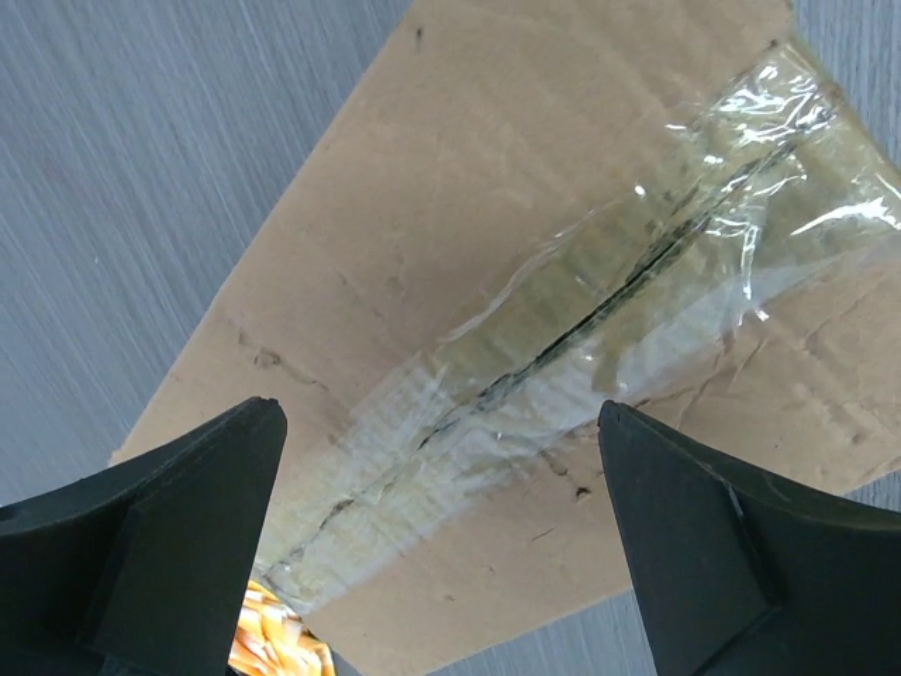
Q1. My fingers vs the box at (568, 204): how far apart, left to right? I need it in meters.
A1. right by 0.031 meters

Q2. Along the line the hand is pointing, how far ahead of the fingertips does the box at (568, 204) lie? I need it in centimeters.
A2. 2.6 centimeters

